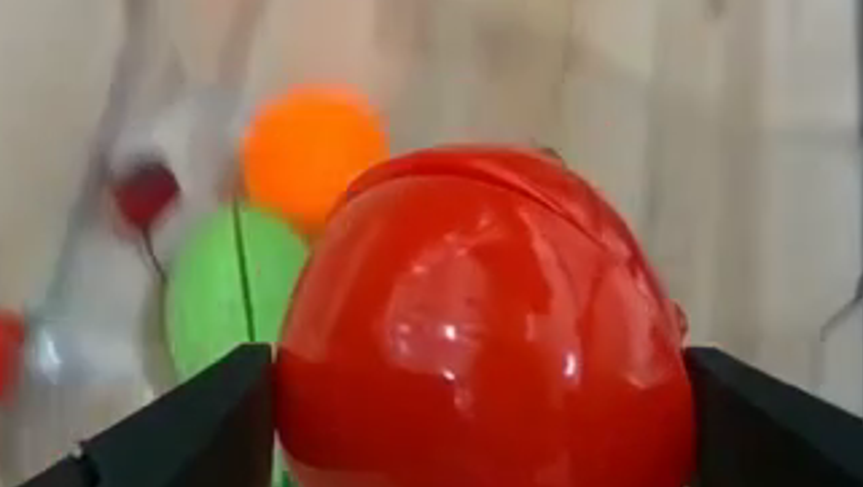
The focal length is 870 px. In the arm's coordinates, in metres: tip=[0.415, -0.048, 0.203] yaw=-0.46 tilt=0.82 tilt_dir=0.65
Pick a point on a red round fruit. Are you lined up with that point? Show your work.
Red round fruit: pixel (487, 372)
Spot straight below the gripper: (477, 384)
Error right in the picture ≈ -0.007 m
Error up in the picture ≈ -0.002 m
Picture right, in the arm's axes = (cos(yaw), sin(yaw)) = (cos(-0.46), sin(-0.46)) = (0.896, -0.444)
Picture up, in the arm's axes = (-sin(yaw), cos(yaw)) = (0.444, 0.896)
Move = error right × picture right + error up × picture up = -0.007 × (0.896, -0.444) + (-0.002) × (0.444, 0.896) = (-0.007, 0.001) m
New position = tip + move = (0.415, -0.048) + (-0.007, 0.001) = (0.408, -0.047) m
Distance to move = √((-0.007)² + 0.001²) = 0.007 m
Lined up (within 0.02 m)? 0.007 < 0.02, so yes
